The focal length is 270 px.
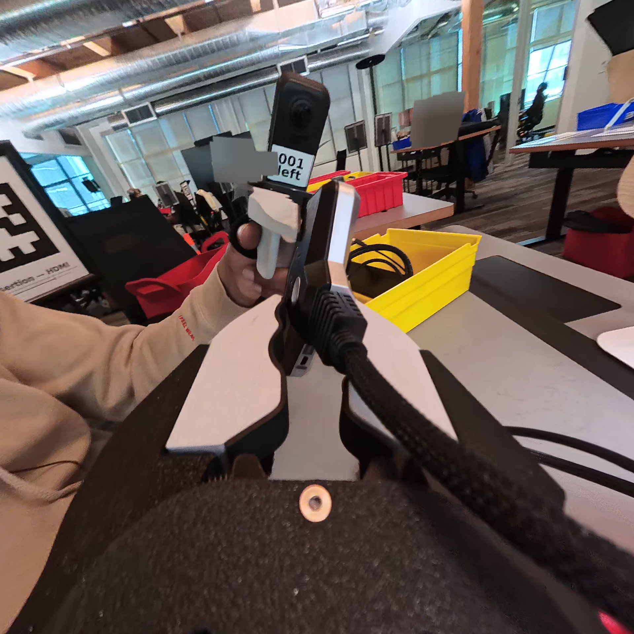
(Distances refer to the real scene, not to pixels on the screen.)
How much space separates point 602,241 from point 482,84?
5.112 m

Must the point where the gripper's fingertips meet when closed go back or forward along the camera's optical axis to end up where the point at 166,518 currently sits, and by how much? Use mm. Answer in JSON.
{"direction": "back", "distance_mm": 97}

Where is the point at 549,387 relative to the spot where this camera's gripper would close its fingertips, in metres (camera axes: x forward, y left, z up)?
(0.156, -0.264, -0.088)

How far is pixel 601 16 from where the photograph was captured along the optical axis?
1.209m

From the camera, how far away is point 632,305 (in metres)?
0.374

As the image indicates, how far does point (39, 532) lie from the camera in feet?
0.834

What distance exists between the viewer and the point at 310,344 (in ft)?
0.352

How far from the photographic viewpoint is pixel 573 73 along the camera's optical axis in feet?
11.364

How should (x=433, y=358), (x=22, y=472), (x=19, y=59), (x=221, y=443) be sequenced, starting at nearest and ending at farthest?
(x=221, y=443), (x=433, y=358), (x=22, y=472), (x=19, y=59)

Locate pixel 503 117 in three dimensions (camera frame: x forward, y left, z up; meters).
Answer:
(4.590, -3.217, 3.445)

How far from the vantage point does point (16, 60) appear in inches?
118.95

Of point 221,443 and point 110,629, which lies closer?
point 110,629

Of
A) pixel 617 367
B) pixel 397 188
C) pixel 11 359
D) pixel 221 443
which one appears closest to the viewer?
pixel 221 443

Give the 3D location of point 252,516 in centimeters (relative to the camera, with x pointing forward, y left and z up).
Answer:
(4.7, 1.1, -3.6)

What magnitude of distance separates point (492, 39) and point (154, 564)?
7.148m

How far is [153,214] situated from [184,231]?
3.329m

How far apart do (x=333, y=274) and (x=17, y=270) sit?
0.799m

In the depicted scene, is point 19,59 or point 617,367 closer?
point 617,367

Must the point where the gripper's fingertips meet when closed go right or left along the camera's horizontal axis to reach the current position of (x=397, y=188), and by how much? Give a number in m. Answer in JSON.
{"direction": "right", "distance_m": 0.281}

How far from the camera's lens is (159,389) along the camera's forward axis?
0.076 meters

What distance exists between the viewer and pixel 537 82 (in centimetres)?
428.2

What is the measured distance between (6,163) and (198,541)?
2.818ft

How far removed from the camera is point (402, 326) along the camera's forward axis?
1.390ft

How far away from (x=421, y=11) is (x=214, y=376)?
20.899 feet

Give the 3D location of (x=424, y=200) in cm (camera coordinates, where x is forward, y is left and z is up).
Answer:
(93.1, -37.5, 40.7)

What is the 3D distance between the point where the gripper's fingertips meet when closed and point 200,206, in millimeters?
4846

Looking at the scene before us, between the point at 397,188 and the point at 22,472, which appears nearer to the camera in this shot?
the point at 22,472
